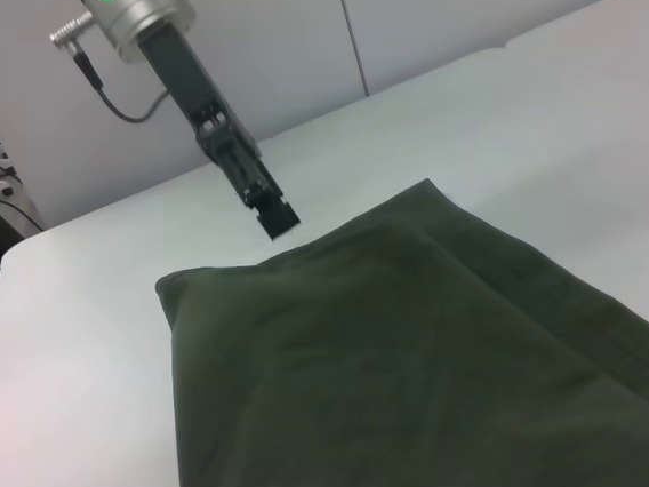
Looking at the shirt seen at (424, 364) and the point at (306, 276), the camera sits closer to the shirt seen at (424, 364).
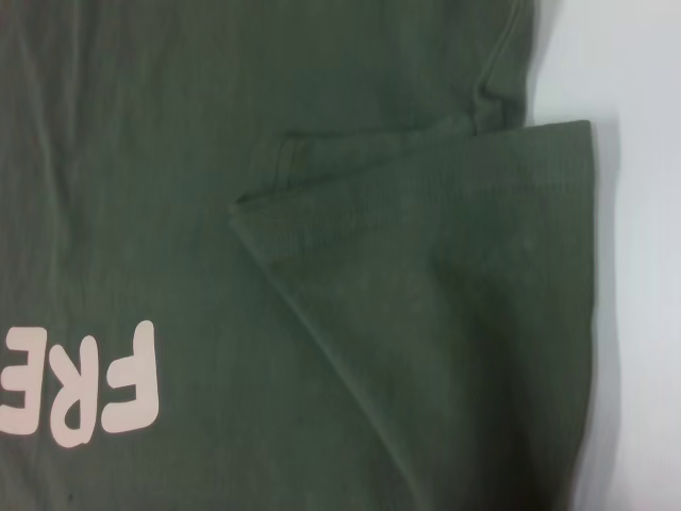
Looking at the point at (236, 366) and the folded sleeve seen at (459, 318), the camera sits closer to the folded sleeve seen at (459, 318).
